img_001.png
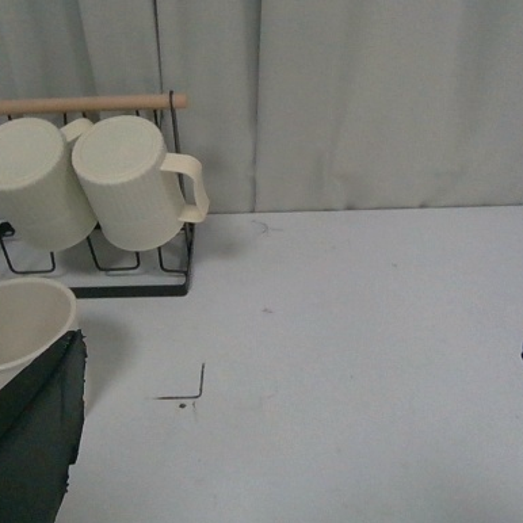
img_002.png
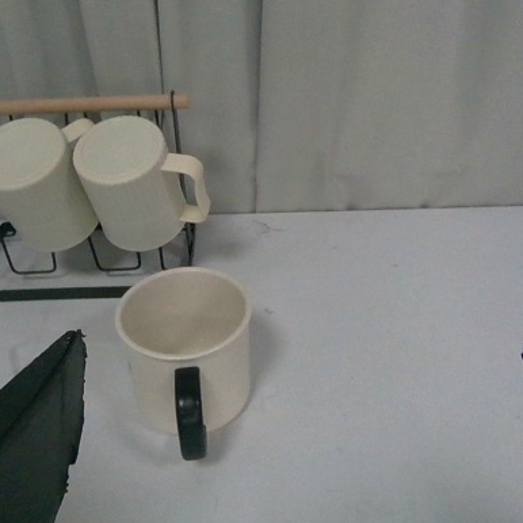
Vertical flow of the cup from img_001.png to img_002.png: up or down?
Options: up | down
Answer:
down
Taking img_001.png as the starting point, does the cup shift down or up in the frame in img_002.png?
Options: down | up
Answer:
down
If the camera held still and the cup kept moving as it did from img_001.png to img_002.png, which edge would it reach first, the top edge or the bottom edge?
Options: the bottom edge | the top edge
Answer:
the bottom edge
